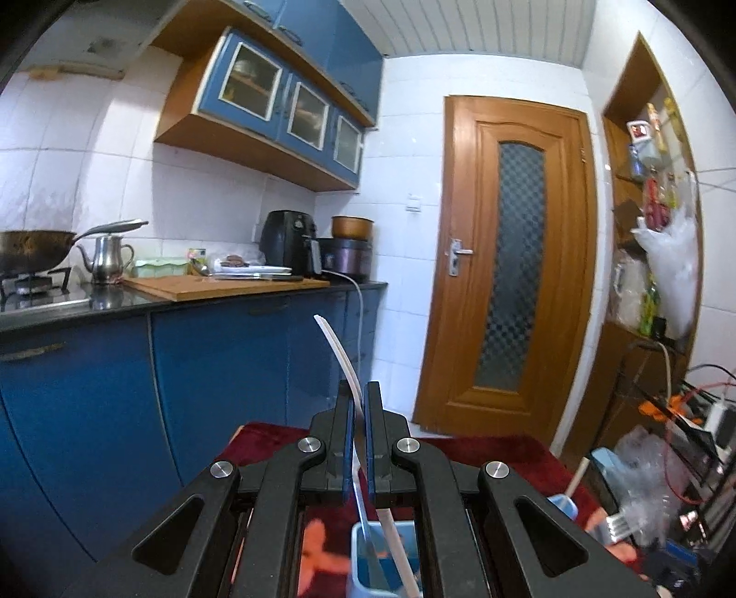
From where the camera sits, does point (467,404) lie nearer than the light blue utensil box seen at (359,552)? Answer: No.
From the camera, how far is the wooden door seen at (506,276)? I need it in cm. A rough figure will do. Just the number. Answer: 124
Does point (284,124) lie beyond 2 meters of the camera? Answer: No.
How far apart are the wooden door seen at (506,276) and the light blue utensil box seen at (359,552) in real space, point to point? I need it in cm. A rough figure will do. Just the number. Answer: 135
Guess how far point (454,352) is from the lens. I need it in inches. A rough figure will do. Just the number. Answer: 54
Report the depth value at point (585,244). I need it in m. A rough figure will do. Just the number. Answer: 1.06
